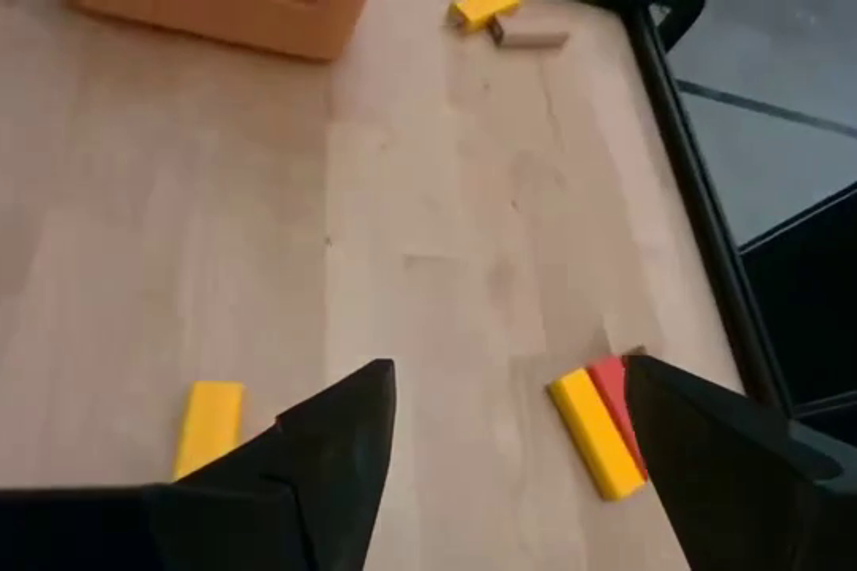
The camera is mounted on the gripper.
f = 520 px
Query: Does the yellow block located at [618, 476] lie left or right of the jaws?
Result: right
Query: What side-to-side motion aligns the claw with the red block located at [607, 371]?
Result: 8.1 centimeters to the right
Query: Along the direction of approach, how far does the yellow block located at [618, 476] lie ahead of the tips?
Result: 14.2 centimeters
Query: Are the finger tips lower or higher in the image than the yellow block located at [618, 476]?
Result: higher
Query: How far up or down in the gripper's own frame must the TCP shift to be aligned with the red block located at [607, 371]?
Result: 10.5 centimeters down
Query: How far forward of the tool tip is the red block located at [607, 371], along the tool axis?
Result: 18.7 centimeters
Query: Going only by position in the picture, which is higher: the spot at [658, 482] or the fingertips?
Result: the fingertips
